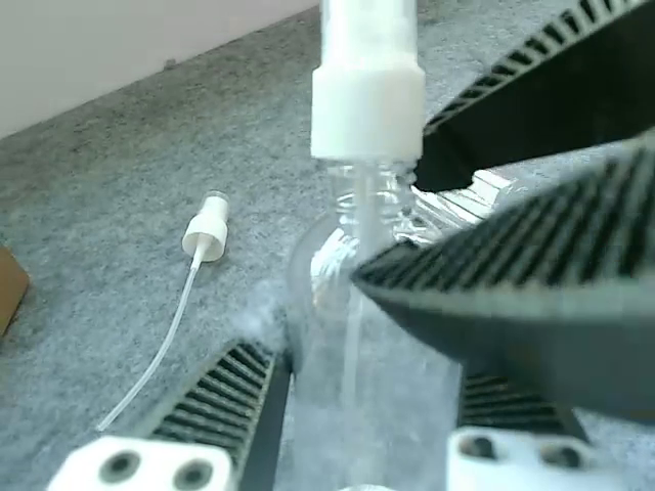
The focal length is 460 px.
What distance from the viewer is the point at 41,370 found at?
0.23 metres

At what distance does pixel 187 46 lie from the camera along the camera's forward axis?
44.3 centimetres

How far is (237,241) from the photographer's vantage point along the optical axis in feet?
0.89

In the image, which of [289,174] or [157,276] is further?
[289,174]

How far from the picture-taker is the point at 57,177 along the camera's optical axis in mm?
334

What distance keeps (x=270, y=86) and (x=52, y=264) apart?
0.723 feet

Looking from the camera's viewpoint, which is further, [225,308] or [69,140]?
[69,140]

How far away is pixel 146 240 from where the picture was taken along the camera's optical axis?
11.00 inches

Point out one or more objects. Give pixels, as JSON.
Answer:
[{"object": "clear bottle", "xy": [352, 337]}]

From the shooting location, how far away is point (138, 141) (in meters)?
0.36

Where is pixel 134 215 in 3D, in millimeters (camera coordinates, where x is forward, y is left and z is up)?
(297, 123, 19)

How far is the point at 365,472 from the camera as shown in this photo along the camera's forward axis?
0.335 feet

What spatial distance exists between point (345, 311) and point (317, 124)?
3.8 centimetres

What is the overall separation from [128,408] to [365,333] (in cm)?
15.7

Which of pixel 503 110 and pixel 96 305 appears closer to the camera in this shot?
pixel 503 110

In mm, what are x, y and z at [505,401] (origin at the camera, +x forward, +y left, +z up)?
(85, -33, -29)

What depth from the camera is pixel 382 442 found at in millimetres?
101

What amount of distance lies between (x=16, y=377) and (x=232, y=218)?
0.14m
